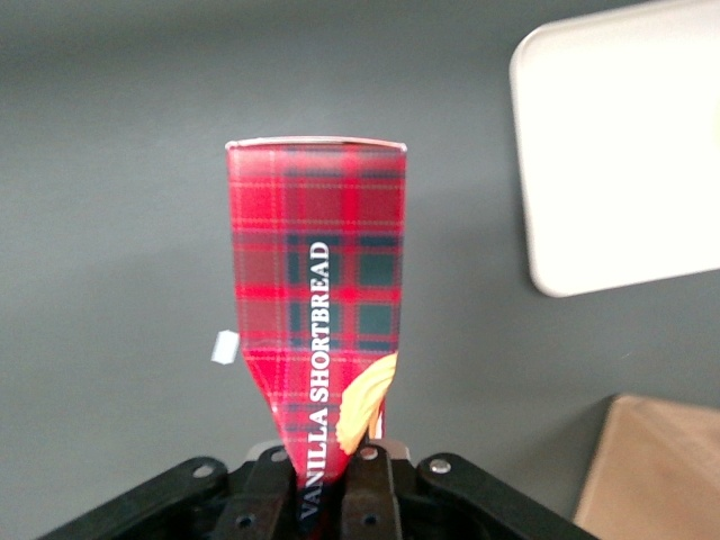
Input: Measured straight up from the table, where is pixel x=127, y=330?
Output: It's 0 millimetres up.
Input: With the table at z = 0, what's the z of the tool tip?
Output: I'd estimate 308 millimetres.
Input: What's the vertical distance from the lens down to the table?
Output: It's 454 millimetres up.
